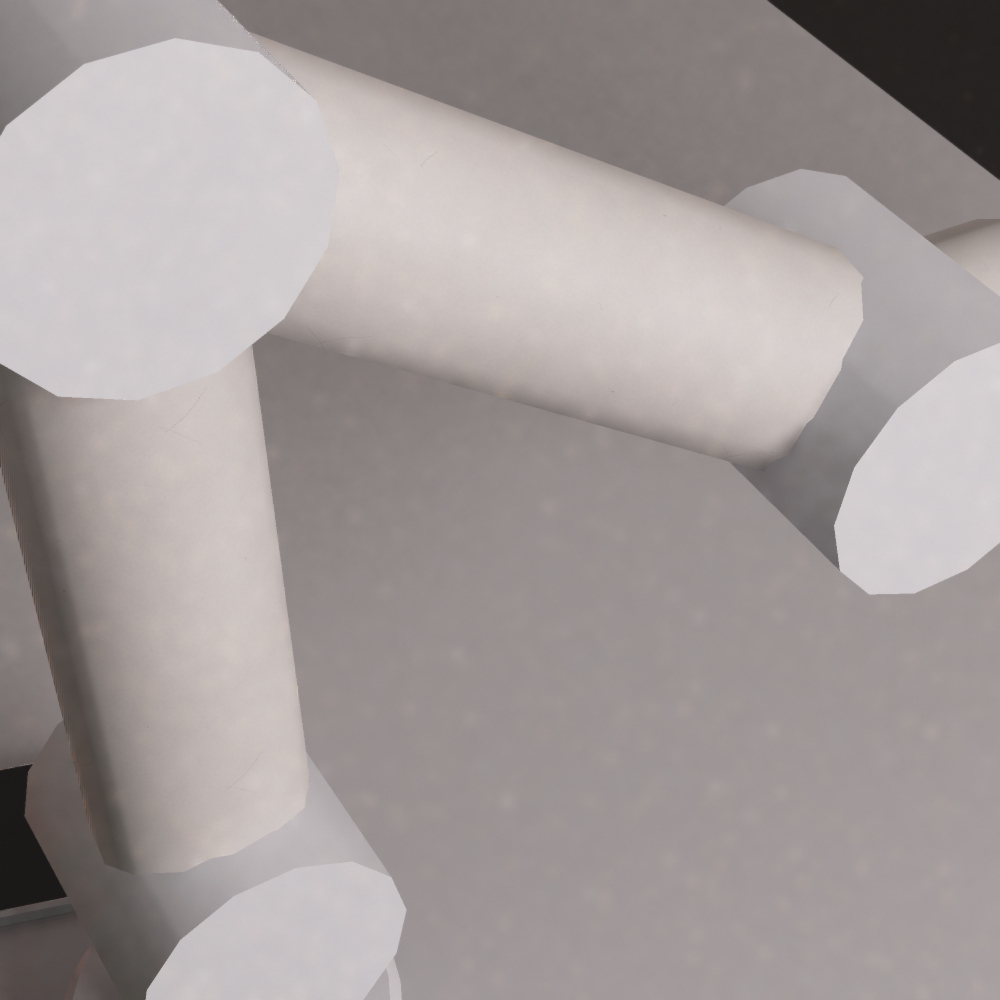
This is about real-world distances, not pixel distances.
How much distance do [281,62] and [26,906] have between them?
40.6 cm

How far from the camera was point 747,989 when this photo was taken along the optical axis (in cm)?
76.3

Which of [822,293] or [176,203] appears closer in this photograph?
[176,203]

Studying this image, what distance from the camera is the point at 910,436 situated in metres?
0.570

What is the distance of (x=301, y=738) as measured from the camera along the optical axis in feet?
2.074

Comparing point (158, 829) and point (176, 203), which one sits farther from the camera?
point (158, 829)

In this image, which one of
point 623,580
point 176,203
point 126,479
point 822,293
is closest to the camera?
point 176,203

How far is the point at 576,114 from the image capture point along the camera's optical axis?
1.208m

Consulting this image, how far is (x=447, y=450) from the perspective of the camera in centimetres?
98.7

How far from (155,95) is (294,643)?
482 mm

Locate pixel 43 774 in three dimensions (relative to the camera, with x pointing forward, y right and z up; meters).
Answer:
(0.666, -0.144, -0.087)

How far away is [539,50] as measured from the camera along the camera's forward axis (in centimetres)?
126.2

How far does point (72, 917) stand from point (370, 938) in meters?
0.180

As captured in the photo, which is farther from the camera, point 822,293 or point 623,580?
point 623,580

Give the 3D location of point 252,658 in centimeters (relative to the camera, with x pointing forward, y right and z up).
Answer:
(57.4, -6.7, -4.3)

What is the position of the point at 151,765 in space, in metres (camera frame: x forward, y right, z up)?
(0.585, -0.097, -0.074)

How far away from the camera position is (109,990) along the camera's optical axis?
0.721m

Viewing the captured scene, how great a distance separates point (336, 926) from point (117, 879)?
0.067 meters

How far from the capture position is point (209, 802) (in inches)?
23.57

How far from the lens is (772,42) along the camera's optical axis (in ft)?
4.165

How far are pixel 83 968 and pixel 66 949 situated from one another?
51 mm

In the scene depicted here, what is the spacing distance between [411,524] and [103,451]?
17.59 inches

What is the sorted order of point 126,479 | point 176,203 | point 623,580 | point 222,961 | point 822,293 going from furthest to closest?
point 623,580, point 222,961, point 822,293, point 126,479, point 176,203
